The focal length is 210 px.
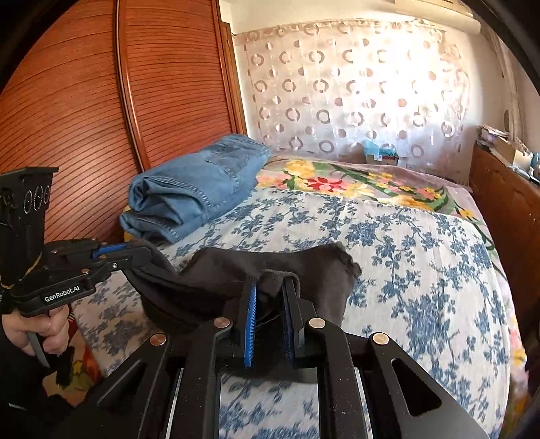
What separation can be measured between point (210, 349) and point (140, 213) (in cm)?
36.5

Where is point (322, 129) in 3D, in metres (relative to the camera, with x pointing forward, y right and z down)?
(1.877, 0.526, -1.001)

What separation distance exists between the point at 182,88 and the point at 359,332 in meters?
1.198

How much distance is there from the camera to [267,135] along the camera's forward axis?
2188 mm

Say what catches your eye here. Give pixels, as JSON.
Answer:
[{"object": "slatted wooden wardrobe", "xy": [101, 101]}]

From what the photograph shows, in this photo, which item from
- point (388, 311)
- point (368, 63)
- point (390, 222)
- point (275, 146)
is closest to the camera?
point (388, 311)

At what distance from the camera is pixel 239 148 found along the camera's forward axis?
1.435ft

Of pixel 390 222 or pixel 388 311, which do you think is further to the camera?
pixel 390 222

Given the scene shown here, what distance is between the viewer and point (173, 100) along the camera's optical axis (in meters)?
0.822

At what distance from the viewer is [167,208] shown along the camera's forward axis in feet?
1.039

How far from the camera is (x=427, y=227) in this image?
0.964ft

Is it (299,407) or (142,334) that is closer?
(299,407)

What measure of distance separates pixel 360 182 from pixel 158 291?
3.804ft

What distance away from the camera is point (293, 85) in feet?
5.627

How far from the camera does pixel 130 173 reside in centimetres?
76.7

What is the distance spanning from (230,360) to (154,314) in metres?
0.223

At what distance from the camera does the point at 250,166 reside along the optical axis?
1.352ft

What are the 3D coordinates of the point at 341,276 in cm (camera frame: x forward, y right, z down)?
(21.5, 7.8, 5.0)
